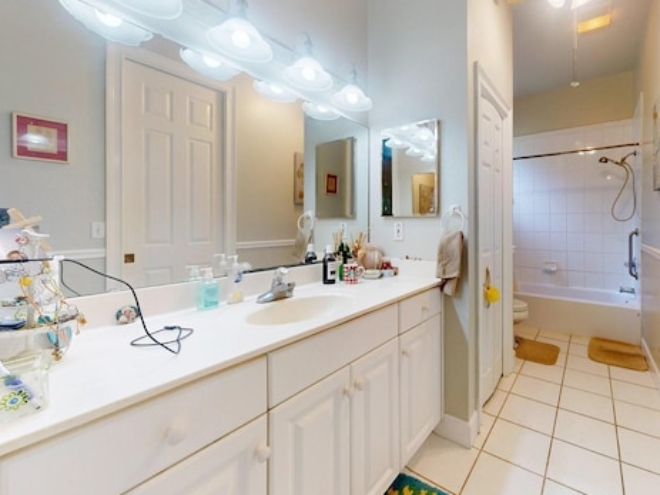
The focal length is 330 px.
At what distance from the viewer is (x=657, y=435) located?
63.3 inches

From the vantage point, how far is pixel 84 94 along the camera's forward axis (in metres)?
1.07

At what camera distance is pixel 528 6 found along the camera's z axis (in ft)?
7.11

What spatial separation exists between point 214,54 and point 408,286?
4.14ft

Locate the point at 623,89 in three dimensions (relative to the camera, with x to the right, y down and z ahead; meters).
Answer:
(2.99, -1.61, 3.01)

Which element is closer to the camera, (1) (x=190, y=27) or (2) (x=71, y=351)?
(2) (x=71, y=351)

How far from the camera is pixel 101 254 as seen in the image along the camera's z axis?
111 cm

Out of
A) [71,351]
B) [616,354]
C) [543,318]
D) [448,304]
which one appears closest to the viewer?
[71,351]

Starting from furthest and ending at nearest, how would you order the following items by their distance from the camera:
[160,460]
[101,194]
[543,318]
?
[543,318]
[101,194]
[160,460]

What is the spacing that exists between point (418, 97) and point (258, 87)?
854mm

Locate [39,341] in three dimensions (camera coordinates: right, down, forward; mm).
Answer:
(-593, 191, 774)

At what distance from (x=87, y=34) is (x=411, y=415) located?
1781 mm

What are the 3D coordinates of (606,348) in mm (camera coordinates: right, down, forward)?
(2350, 851, 2628)

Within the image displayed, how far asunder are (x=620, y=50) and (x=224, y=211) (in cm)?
365

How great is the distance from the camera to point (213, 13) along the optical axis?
130cm

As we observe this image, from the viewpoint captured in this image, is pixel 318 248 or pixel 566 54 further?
pixel 566 54

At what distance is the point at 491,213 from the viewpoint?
1.91m

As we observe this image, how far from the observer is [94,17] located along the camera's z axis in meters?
1.06

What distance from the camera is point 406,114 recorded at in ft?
6.00

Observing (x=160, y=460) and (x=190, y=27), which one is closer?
(x=160, y=460)

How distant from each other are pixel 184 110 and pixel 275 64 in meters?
0.51

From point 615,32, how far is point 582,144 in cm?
118

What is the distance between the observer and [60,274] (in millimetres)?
1034
